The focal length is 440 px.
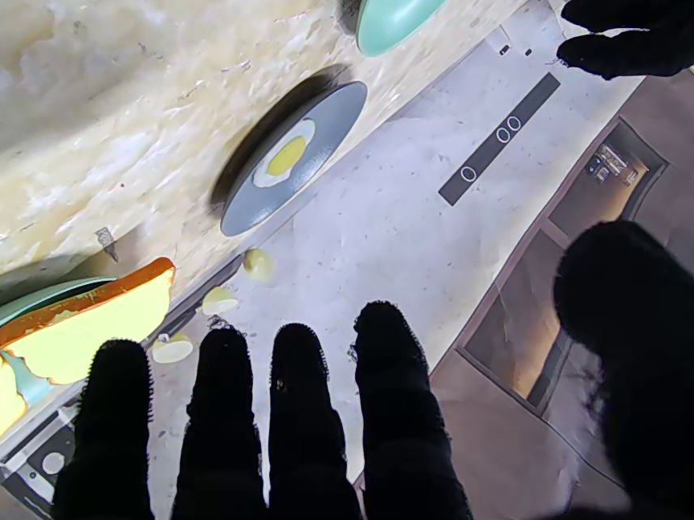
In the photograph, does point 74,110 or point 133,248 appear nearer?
point 74,110

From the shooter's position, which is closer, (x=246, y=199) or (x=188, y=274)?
(x=246, y=199)

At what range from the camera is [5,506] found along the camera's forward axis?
1.347ft

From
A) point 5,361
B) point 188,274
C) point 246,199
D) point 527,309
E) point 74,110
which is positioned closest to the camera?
point 74,110

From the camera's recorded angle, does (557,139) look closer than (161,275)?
No

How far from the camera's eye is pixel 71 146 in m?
0.179

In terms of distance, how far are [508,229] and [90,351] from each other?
0.662 meters

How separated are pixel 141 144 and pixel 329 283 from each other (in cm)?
44.6

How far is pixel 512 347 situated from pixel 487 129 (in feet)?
1.329

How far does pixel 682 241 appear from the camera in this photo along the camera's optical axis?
864mm

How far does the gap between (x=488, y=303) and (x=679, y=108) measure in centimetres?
68.2

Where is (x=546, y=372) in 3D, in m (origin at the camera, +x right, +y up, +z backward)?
(0.306, -0.174, -0.682)

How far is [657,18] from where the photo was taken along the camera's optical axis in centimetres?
29.5

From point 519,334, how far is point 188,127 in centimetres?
60.9

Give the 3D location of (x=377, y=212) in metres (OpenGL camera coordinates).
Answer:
(0.048, 0.077, -0.716)

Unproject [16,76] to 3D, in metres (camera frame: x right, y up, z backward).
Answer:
(-0.105, 0.058, -0.135)

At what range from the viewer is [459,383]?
65.1 cm

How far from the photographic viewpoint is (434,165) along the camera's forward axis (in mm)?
776

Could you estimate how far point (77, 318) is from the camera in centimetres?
25.8

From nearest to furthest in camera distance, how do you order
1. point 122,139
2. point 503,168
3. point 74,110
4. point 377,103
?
point 74,110, point 122,139, point 377,103, point 503,168

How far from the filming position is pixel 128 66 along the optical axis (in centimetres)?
17.0

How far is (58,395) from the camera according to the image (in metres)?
0.442

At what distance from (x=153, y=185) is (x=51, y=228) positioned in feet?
0.212
